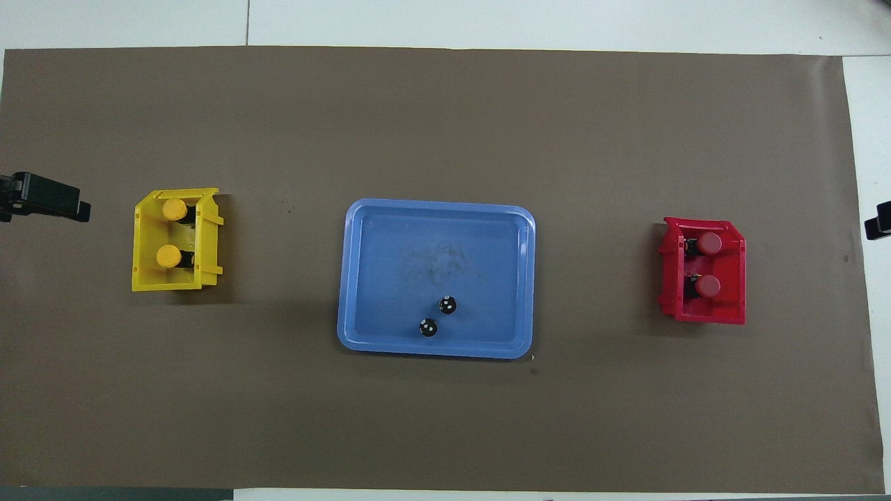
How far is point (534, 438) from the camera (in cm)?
81.8
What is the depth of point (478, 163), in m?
0.88
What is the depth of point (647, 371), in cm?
83.7
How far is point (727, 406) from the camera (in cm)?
82.1
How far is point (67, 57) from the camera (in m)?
0.92
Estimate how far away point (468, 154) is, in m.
0.88
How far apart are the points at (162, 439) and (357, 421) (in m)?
0.33
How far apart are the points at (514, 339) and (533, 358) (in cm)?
4.8
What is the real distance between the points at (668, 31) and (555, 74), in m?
0.23
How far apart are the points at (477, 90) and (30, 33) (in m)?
0.86
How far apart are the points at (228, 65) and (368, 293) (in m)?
0.50
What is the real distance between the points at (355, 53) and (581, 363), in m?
0.70
